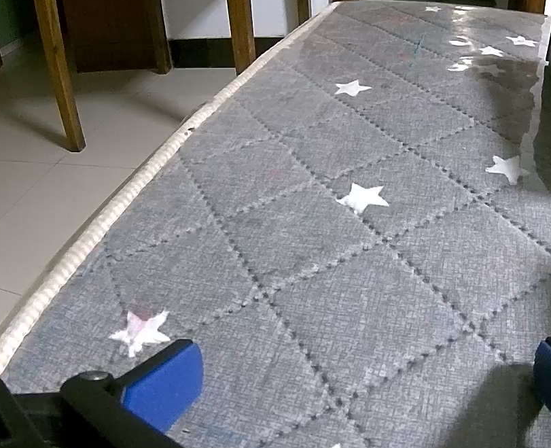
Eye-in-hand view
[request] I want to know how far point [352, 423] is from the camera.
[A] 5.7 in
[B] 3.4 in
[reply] [A] 5.7 in
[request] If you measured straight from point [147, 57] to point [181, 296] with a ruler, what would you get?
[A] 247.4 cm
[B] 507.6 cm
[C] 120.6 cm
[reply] [A] 247.4 cm
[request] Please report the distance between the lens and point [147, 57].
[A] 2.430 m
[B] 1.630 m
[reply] [A] 2.430 m
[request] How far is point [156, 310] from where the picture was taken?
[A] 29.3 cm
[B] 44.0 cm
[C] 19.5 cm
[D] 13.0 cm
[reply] [C] 19.5 cm
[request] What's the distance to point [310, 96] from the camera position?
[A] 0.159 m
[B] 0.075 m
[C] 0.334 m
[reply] [C] 0.334 m
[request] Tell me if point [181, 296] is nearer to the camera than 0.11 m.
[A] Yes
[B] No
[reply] [B] No
